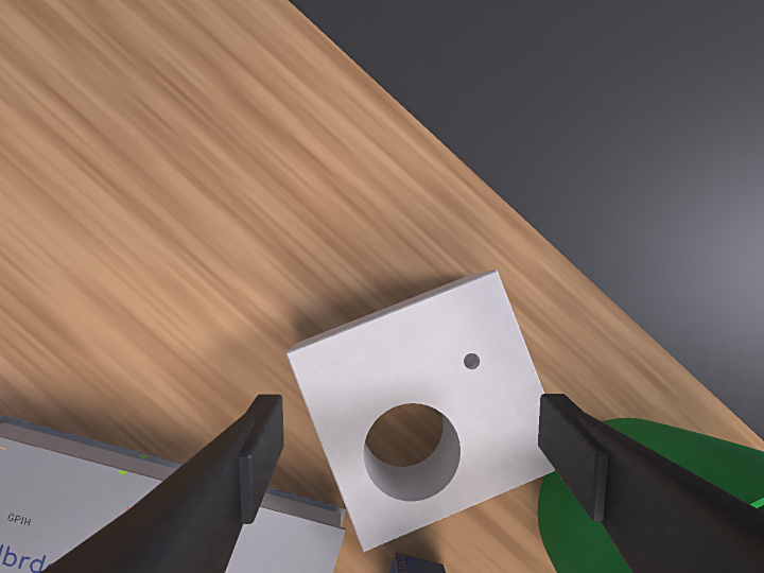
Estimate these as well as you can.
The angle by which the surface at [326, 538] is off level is 0°.
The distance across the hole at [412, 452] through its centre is 3.1 centimeters.
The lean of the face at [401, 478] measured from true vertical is 0°.
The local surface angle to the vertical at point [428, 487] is 0°.
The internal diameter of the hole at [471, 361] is 0.5 centimeters.
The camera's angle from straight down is 4°.
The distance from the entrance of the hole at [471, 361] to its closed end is 0.4 centimeters.
